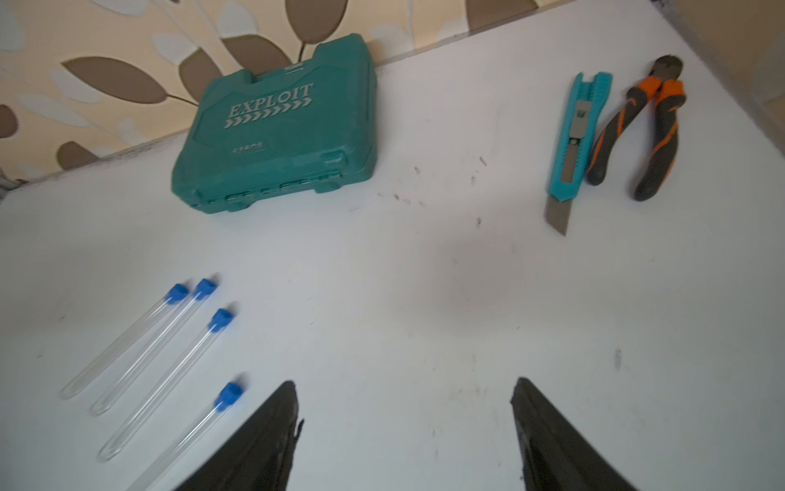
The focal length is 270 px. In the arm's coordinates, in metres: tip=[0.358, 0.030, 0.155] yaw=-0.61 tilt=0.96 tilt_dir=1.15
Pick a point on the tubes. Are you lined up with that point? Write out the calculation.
Tubes: at (162, 387)
Going straight down, the gripper lands at: (448, 394)
Offset right in the image ≈ -0.302 m
Offset up in the image ≈ 0.003 m
Image right, in the arm's axes = (cos(yaw), sin(yaw)) = (cos(-0.61), sin(-0.61)) = (0.820, -0.573)
Image up, in the arm's axes = (-sin(yaw), cos(yaw)) = (0.573, 0.820)
Move = offset right * image right + offset up * image up = -0.302 * (0.820, -0.573) + 0.003 * (0.573, 0.820) = (-0.246, 0.176) m
New position = tip + move = (0.358, 0.030) + (-0.246, 0.176) = (0.112, 0.206) m
Length of the move = sqrt((-0.246)^2 + 0.176^2) = 0.302 m
Lined up (within 0.02 m)? 0.302 >= 0.02, so no
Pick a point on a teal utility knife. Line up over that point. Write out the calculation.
Teal utility knife: at (573, 140)
Going straight down, the gripper lands at: (448, 394)
Offset right in the image ≈ 0.139 m
Offset up in the image ≈ 0.207 m
Image right, in the arm's axes = (cos(yaw), sin(yaw)) = (cos(-0.61), sin(-0.61)) = (0.820, -0.573)
Image up, in the arm's axes = (-sin(yaw), cos(yaw)) = (0.573, 0.820)
Move = offset right * image right + offset up * image up = 0.139 * (0.820, -0.573) + 0.207 * (0.573, 0.820) = (0.233, 0.090) m
New position = tip + move = (0.358, 0.030) + (0.233, 0.090) = (0.591, 0.120) m
Length of the move = sqrt(0.233^2 + 0.090^2) = 0.250 m
Already lined up (within 0.02 m)? 0.250 >= 0.02, so no
